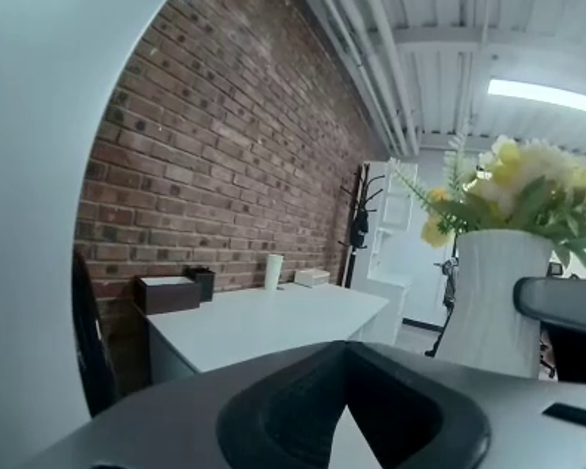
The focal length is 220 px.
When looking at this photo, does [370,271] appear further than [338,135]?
Yes

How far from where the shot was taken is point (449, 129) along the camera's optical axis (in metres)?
2.538

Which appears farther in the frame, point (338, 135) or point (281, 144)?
point (338, 135)

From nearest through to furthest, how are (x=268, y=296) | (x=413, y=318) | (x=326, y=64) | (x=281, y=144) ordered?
(x=268, y=296)
(x=281, y=144)
(x=326, y=64)
(x=413, y=318)

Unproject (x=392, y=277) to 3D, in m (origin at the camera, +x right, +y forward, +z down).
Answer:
(1.000, 2.079, 0.442)

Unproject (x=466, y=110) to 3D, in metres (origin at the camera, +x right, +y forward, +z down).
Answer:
(2.050, 1.998, -1.571)

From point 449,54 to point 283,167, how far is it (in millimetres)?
1916

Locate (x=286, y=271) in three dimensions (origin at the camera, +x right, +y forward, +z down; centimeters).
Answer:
(-4.6, 145.0, 24.0)

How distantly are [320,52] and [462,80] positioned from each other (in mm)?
1587

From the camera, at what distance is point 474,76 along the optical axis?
1.487m

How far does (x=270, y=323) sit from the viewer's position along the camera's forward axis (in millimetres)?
785

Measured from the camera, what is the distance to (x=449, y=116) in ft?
7.393

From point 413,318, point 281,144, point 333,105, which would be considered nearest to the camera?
point 281,144

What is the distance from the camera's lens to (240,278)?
113.2 cm

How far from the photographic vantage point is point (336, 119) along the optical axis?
1669 millimetres

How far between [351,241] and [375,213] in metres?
0.374

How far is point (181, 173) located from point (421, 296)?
3.149 metres

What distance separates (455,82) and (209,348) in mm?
2916

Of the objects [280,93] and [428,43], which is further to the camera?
[428,43]

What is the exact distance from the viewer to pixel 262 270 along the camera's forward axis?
1263 mm

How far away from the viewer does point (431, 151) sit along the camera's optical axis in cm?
280.1

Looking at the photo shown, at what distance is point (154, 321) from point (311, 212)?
119.1cm

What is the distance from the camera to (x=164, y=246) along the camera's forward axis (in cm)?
80.2
